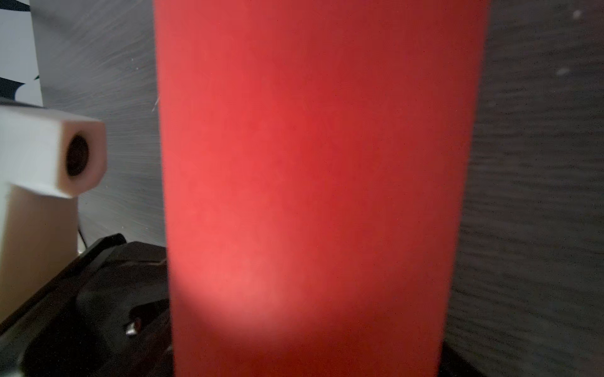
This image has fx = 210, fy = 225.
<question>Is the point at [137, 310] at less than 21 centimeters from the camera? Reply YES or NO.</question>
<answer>YES</answer>
